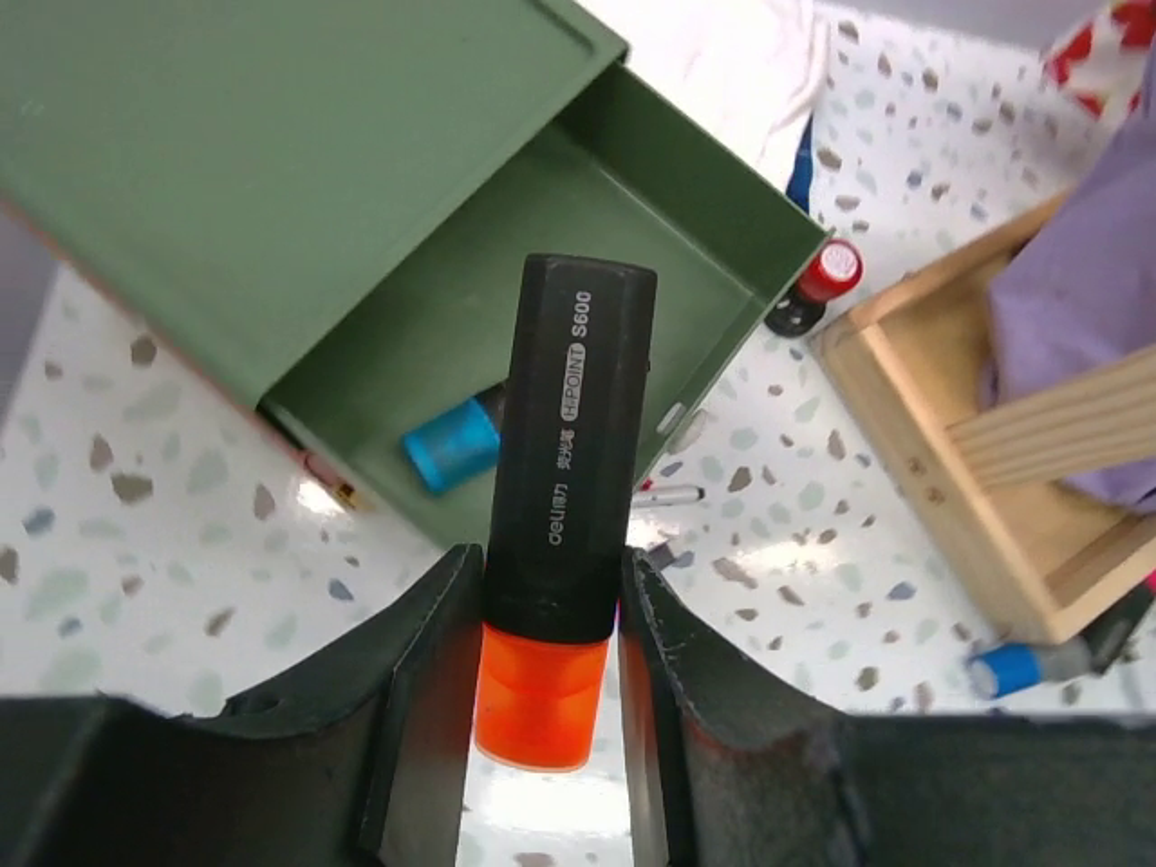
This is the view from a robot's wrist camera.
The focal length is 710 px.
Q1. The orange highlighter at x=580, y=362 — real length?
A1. About 10.0 cm.

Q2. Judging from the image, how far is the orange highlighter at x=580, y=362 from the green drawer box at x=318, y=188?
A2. About 14.6 cm.

